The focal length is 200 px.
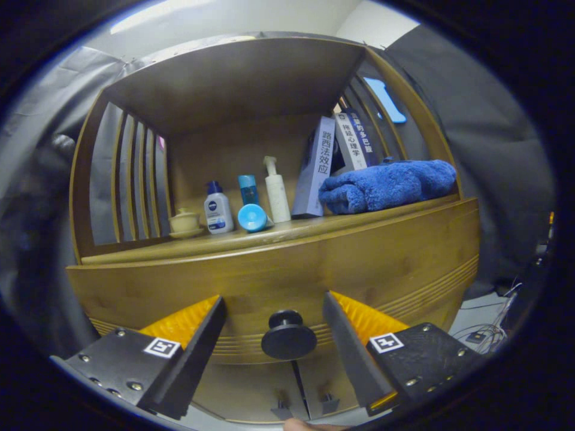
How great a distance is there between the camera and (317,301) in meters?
0.149

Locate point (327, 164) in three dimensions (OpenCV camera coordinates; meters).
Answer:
(0.093, -0.136, 0.433)

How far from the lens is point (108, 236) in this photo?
17.78 inches

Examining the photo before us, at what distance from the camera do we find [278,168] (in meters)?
0.591

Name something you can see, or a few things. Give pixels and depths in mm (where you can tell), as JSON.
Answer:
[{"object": "fluffy blue towel", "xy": [386, 185], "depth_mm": 249}, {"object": "brown wooden cabinet", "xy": [269, 269], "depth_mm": 146}, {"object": "round black drawer knob", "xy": [288, 334]}, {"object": "countertop", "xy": [185, 246]}, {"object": "bright white ceiling strip", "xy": [150, 13]}]

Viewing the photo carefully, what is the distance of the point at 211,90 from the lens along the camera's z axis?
35.1 centimetres

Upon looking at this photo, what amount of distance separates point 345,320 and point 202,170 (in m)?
0.604

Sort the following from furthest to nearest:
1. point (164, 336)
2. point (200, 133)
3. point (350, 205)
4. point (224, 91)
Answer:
point (200, 133), point (224, 91), point (350, 205), point (164, 336)

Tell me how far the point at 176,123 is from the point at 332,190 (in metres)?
0.496

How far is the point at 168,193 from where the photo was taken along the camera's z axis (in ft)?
1.492

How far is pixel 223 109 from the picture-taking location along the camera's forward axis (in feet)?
1.505

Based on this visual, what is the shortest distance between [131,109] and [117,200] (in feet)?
0.959

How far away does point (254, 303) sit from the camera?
0.143 metres

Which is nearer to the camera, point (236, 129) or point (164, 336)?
point (164, 336)

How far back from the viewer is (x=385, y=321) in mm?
92

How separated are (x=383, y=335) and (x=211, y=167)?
0.622 metres

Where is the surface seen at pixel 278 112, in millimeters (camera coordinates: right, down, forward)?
(-22, -372, 540)

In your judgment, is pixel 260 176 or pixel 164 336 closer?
pixel 164 336
